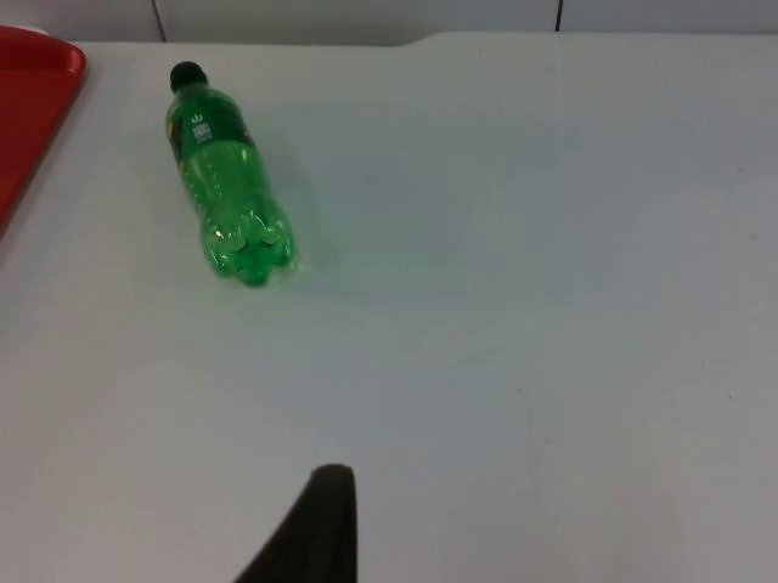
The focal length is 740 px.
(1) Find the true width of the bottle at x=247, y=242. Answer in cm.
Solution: 5.8 cm
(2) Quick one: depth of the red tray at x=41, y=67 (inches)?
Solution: 27.7 in
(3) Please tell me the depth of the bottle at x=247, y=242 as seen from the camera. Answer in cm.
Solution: 50.0 cm
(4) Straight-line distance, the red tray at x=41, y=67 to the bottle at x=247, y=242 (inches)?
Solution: 14.1 in
